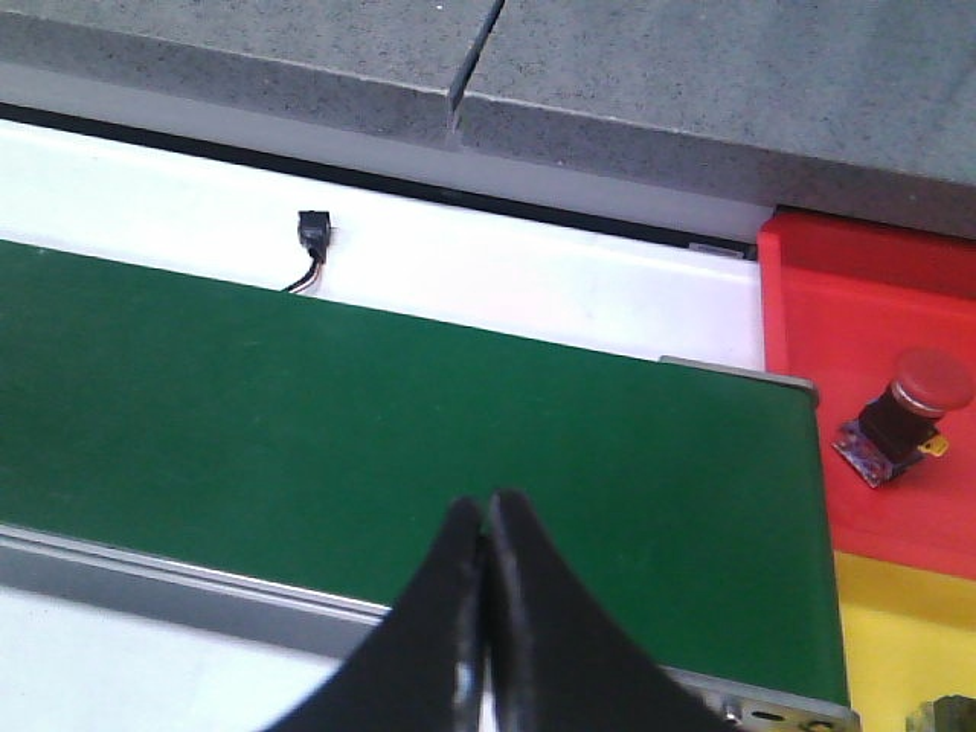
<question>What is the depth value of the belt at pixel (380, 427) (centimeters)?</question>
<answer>Approximately 33.7 centimetres</answer>
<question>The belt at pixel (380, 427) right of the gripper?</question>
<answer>No</answer>
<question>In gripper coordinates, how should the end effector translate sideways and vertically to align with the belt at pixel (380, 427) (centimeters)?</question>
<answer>Left: 5.1 centimetres, then down: 8.1 centimetres</answer>
